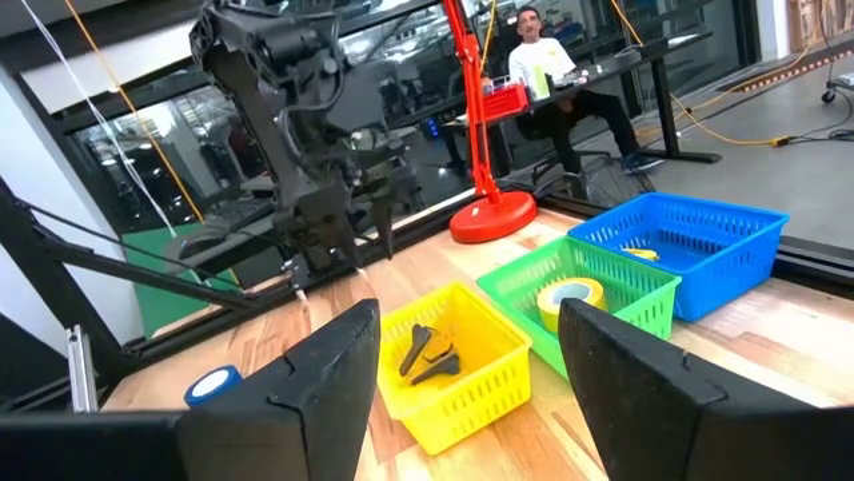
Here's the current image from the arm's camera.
[request] Relative to the photo, should the green basket at (647,313) be pushed down or up so it arrives at the yellow basket at (443,408)?
[reply] down
[request] Should the green basket at (647,313) be moved right in order to line up with the stationary gripper?
[reply] no
[request] in this photo, which way does the green basket at (647,313) have to slide to end up at the yellow basket at (443,408): right or left?
[reply] left
